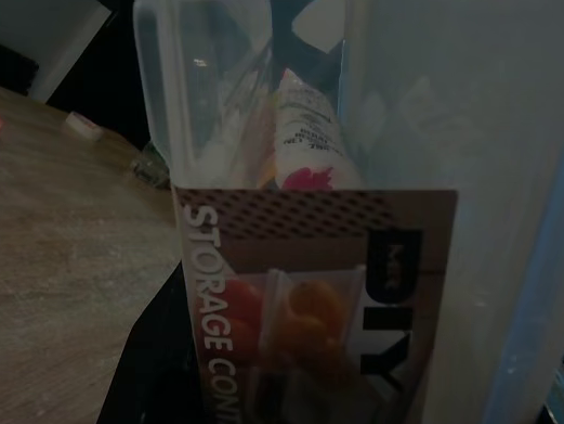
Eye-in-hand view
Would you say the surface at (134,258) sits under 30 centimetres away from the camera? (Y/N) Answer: N
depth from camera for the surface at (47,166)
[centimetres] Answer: Estimated at 62.2 centimetres.
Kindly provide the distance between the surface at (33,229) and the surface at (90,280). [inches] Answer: About 3.1 inches.
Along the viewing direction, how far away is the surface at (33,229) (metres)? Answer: It's 0.431 metres away.
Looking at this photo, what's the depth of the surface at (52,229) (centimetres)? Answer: The camera is 45.8 centimetres from the surface at (52,229).
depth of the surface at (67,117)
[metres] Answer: That's 0.983 metres.
